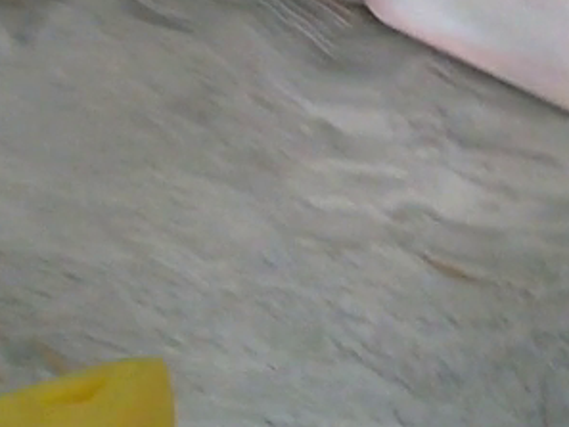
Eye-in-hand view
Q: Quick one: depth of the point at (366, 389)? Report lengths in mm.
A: 203
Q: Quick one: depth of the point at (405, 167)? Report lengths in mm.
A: 214
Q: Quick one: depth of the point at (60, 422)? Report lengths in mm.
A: 79
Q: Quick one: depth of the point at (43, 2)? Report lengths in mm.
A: 181
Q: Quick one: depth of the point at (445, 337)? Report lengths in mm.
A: 214
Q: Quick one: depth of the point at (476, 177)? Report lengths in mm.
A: 222
